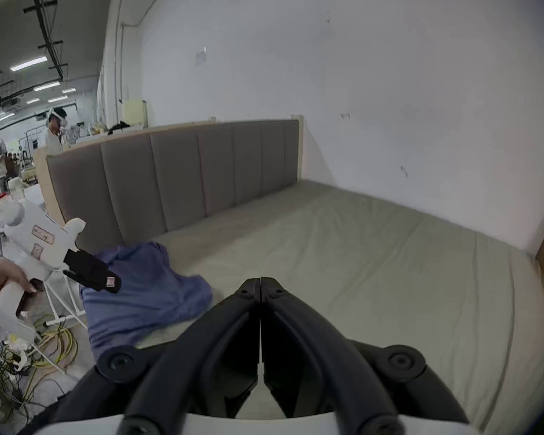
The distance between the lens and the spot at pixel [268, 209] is 817 mm.
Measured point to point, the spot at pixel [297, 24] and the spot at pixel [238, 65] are 565 mm apart.
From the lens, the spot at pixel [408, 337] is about 306 mm away.
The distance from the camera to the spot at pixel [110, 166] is 430 mm.
